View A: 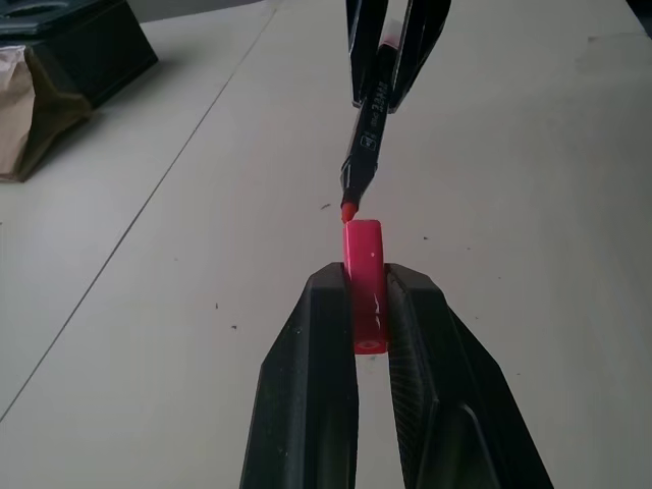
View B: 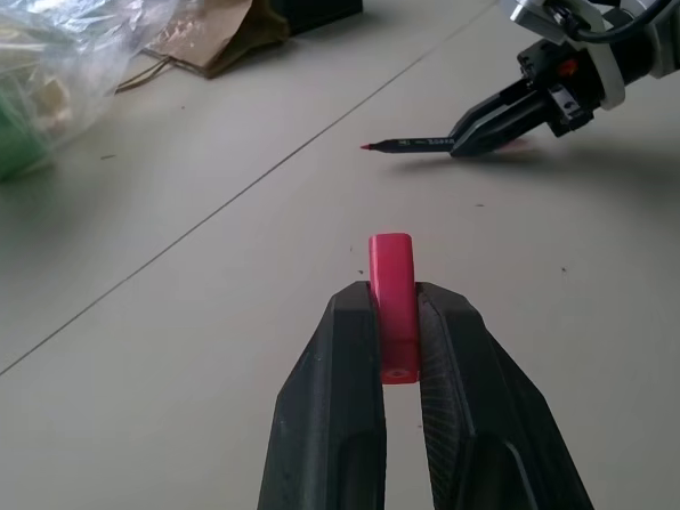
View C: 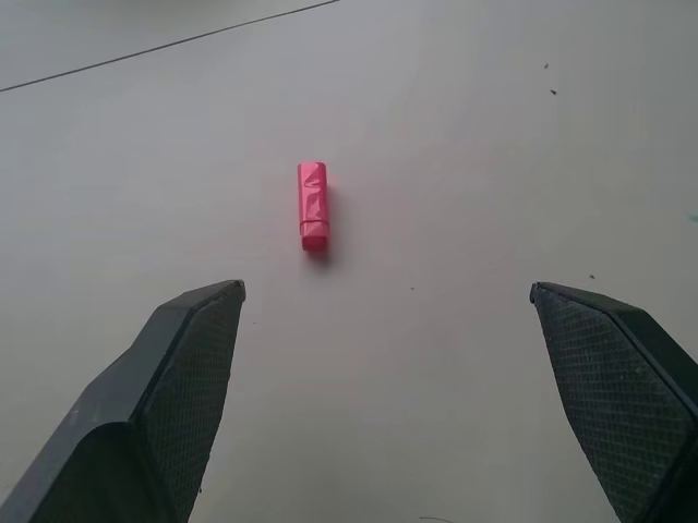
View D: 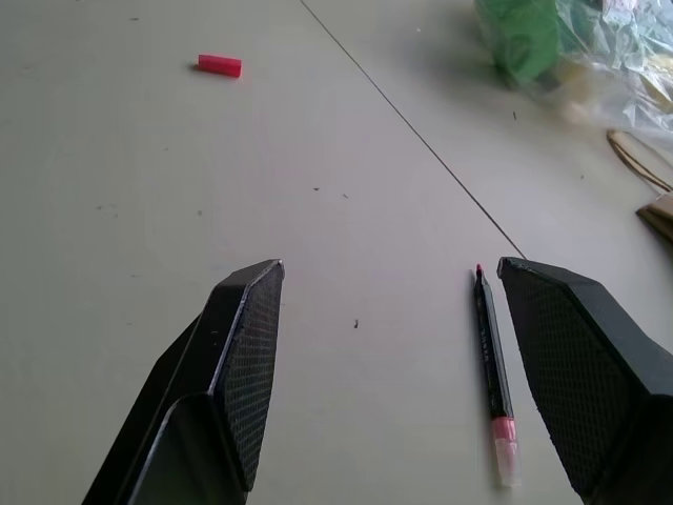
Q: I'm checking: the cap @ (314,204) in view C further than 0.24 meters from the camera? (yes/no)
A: no
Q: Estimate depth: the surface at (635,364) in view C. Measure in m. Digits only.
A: 0.067
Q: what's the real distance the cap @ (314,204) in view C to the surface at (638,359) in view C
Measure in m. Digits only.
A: 0.104
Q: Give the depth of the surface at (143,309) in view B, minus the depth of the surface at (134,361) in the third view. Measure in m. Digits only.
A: 0.176
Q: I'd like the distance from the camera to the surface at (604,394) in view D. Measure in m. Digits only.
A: 0.063
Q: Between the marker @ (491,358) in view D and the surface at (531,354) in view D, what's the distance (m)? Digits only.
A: 0.168
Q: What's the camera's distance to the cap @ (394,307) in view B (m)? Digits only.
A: 0.092
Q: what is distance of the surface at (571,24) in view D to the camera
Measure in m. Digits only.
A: 0.379
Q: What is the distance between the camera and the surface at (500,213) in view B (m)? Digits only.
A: 0.280
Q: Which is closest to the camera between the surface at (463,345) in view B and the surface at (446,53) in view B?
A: surface at (463,345) in view B
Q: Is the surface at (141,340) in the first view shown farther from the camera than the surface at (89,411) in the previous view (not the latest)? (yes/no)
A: yes
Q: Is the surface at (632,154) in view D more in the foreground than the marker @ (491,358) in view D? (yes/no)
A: no
